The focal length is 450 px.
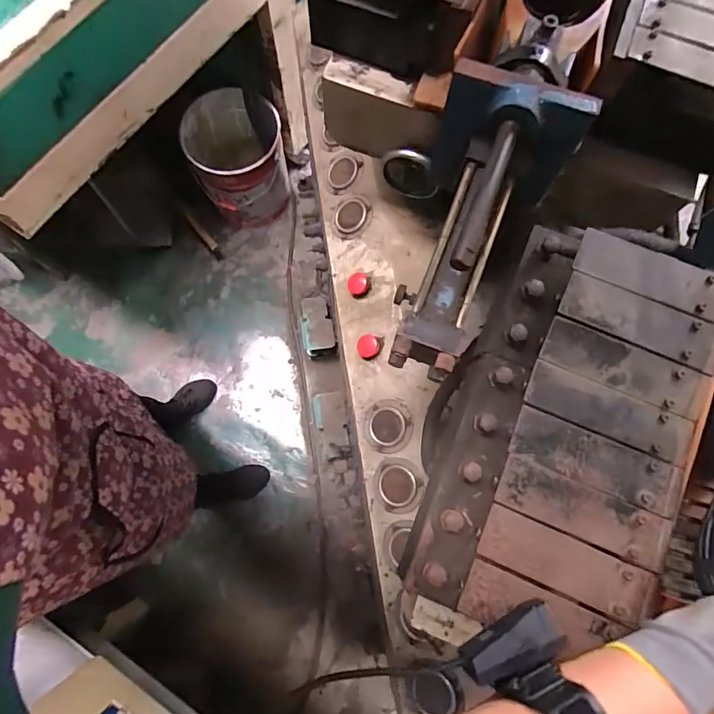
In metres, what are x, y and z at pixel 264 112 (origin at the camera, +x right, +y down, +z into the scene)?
(-0.303, -0.802, 1.479)

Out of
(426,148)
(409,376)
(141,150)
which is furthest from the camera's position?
(141,150)

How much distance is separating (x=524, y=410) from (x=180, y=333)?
4.481 ft

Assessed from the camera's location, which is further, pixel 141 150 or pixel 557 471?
pixel 141 150

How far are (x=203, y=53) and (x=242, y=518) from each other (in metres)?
1.247

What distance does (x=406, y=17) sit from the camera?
53.9cm

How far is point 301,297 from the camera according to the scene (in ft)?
5.000

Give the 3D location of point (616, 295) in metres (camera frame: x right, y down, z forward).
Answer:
(0.256, -0.061, 0.445)

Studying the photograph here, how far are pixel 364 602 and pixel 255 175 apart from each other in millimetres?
1317

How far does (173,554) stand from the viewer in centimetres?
137.9

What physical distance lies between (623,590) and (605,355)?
0.695 feet

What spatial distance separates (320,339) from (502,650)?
1.183 metres

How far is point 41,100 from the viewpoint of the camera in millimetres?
760

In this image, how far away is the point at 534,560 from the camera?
401mm

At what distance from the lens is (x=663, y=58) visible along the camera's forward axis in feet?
1.582

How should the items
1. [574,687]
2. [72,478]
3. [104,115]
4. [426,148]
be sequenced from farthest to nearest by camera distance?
[104,115] → [426,148] → [72,478] → [574,687]

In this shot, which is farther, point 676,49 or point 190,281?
point 190,281

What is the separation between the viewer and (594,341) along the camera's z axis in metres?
0.442

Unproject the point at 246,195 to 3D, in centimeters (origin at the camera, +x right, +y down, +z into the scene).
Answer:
(-35.4, -51.7, 144.4)

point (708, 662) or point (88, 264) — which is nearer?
point (708, 662)

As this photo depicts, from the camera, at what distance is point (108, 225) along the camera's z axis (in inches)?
60.61

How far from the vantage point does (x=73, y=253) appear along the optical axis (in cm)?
153.7

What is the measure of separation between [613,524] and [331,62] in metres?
0.654
